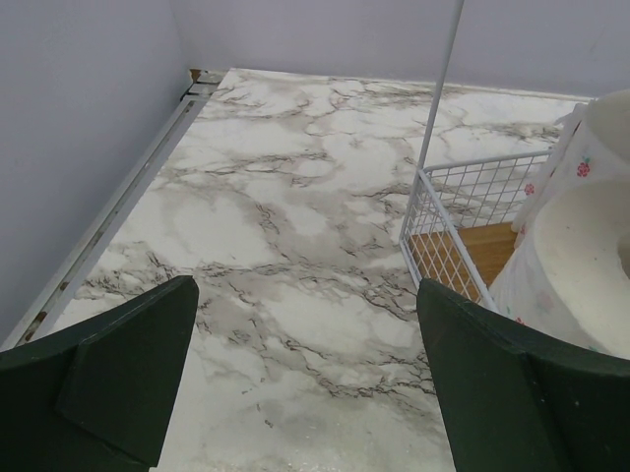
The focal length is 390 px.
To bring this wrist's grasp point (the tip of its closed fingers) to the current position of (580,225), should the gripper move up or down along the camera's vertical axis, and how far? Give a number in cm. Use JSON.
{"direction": "up", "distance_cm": 2.6}

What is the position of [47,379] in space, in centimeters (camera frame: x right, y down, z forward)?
(-4.9, 2.5, 6.9)

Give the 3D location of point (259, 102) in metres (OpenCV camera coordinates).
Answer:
(-0.072, -0.170, 0.473)

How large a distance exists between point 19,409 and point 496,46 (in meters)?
0.56

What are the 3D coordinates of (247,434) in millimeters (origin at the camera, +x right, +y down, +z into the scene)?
(-43, 120, 237)

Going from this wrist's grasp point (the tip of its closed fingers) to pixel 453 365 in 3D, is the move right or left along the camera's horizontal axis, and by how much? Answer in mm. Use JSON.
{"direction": "right", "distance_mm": 44}

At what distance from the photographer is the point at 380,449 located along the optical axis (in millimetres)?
231

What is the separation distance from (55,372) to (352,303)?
237 millimetres

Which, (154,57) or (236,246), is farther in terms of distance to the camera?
(154,57)

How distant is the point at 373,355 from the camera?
0.27m

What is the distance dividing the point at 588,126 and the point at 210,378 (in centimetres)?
28.4

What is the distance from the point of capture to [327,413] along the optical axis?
0.802 feet

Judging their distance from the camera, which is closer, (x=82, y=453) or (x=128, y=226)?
(x=82, y=453)

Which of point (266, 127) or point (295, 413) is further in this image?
point (266, 127)

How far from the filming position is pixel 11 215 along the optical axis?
301 millimetres

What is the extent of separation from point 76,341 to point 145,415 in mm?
36

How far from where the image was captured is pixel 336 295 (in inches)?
11.79

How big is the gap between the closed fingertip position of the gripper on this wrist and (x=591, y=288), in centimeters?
11.6

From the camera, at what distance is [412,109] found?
46.2cm

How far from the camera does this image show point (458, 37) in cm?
47.2

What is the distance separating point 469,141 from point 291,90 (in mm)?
226

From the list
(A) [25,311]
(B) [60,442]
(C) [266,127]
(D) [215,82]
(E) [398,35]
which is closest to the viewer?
(B) [60,442]

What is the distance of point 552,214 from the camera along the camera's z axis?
0.18 meters

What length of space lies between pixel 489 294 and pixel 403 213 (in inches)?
6.24

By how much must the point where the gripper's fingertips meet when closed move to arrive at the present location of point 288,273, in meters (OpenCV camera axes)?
(-0.017, 0.008, 0.163)

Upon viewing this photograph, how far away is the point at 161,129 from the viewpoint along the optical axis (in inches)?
18.61

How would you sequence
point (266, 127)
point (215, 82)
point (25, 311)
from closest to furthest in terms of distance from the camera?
point (25, 311) → point (266, 127) → point (215, 82)
